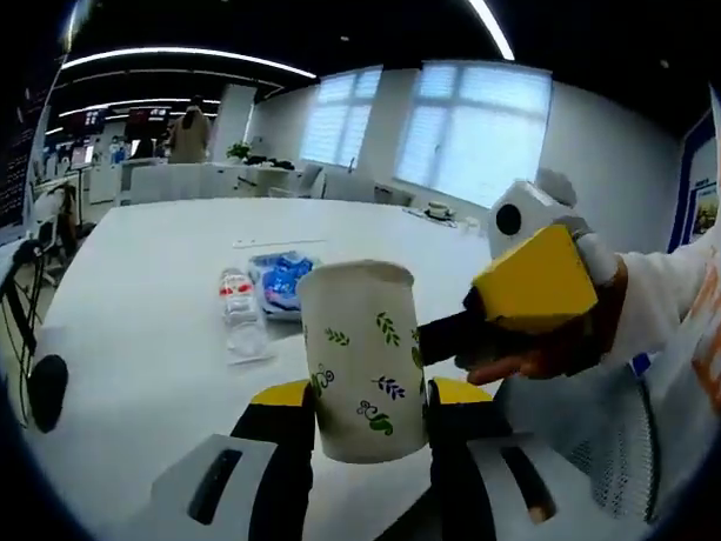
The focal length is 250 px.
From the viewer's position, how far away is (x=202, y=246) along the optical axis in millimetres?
497

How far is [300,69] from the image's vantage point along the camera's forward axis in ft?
10.575

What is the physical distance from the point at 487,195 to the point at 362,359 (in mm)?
2644

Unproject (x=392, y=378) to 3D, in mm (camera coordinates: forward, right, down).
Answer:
(86, 12, 40)

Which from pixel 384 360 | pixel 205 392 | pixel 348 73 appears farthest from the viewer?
pixel 348 73

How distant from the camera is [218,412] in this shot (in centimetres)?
18.3

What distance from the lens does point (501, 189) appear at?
212.8 cm

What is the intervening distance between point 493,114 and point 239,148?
337.0cm

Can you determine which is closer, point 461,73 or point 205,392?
point 205,392

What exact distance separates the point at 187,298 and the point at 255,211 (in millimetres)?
616

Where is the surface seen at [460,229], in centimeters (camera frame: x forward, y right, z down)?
(152.4, 65.4, -26.8)

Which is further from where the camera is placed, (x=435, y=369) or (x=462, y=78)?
(x=462, y=78)

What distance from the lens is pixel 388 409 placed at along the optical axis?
0.271 feet

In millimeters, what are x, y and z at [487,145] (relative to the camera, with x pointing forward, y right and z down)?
(2127, 1321, -1327)

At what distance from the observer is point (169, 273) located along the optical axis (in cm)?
36.6

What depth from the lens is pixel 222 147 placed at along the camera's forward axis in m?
4.570

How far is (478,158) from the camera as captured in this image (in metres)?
2.230

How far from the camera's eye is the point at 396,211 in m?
1.560

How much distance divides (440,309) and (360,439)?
1.405ft

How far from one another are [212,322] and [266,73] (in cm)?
566.3

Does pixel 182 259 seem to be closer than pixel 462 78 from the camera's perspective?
Yes

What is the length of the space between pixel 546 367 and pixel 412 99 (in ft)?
11.201

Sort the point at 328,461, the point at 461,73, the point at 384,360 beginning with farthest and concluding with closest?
the point at 461,73
the point at 328,461
the point at 384,360
